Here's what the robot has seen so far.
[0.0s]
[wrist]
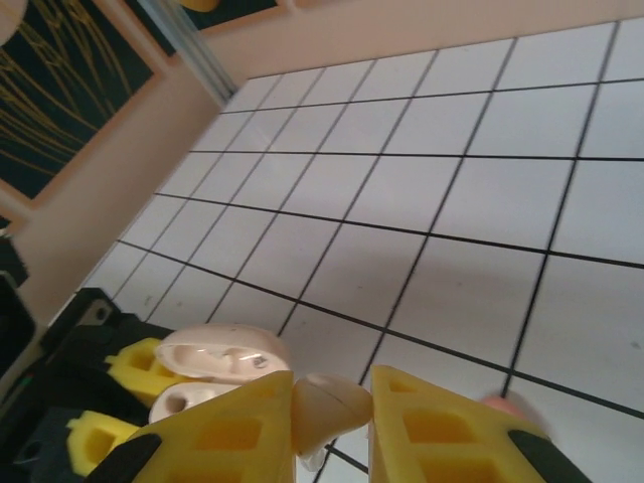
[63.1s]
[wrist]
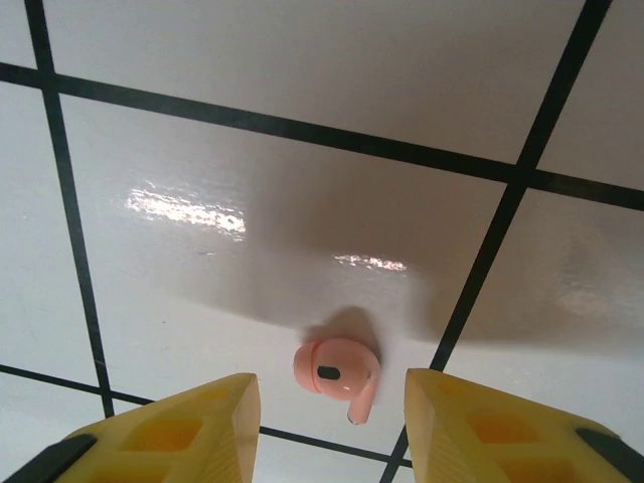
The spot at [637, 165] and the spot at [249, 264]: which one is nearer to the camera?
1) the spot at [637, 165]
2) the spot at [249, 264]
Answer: 1)
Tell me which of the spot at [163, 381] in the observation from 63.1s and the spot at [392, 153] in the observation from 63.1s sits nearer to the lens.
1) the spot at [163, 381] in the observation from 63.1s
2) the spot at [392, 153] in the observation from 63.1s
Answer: 2)
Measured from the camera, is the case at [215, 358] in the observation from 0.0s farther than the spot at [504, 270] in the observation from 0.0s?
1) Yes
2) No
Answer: 2)
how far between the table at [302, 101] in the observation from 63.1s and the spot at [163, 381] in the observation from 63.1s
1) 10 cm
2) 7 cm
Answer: 1)
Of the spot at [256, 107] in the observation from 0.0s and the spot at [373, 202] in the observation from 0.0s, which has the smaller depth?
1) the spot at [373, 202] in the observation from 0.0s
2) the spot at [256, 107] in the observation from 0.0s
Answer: 1)
